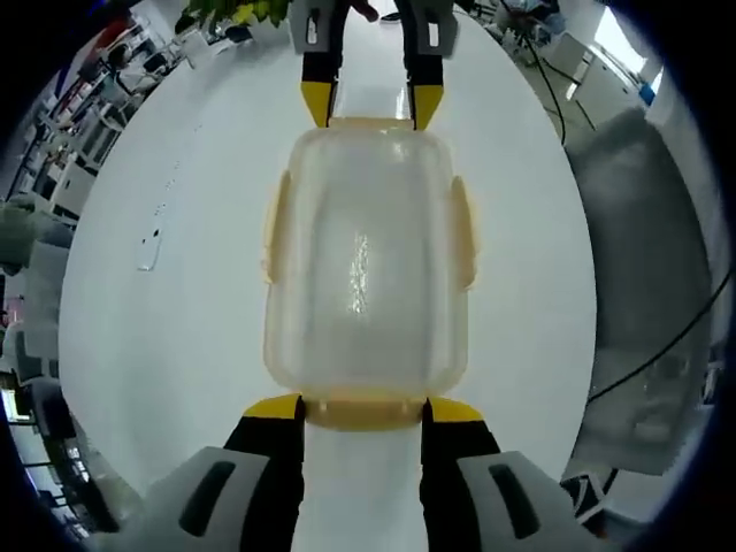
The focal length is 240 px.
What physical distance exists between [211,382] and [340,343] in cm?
16.4

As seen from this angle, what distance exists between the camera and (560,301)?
196 mm

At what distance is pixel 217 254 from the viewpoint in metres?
0.231

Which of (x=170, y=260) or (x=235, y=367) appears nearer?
(x=235, y=367)

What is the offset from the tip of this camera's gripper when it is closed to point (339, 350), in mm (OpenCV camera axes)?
(-15, -5, 40)

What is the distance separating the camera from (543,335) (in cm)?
19.2

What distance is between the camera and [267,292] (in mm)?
217

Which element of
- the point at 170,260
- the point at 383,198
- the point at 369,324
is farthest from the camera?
the point at 170,260

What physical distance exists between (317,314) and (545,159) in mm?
344

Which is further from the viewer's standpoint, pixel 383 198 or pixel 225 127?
pixel 225 127

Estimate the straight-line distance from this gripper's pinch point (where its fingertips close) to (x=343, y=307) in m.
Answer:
0.060

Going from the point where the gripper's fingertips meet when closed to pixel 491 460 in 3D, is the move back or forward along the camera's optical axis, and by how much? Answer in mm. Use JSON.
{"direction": "back", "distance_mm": 72}

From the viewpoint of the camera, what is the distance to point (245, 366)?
0.677ft

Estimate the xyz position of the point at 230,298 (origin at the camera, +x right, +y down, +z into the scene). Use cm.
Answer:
(-13.6, 1.4, 22.0)

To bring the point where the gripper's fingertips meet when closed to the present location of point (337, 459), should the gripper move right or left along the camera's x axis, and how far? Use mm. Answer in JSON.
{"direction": "left", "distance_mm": 23}

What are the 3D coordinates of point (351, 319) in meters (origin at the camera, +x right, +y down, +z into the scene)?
(-0.009, 0.024, 0.169)

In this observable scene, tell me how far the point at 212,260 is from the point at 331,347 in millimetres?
174

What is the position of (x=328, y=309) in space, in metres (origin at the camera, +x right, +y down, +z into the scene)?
(-0.026, 0.018, 0.172)

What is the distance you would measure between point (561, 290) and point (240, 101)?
1.774 ft

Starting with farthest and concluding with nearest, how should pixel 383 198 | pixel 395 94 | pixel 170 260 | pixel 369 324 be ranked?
pixel 395 94 → pixel 170 260 → pixel 383 198 → pixel 369 324

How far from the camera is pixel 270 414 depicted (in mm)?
81

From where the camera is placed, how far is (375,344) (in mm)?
163

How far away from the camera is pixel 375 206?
18.7 cm

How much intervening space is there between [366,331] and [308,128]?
258mm

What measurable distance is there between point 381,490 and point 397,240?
0.234m

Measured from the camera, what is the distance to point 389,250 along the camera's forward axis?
18.0 centimetres

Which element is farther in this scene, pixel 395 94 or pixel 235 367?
pixel 395 94
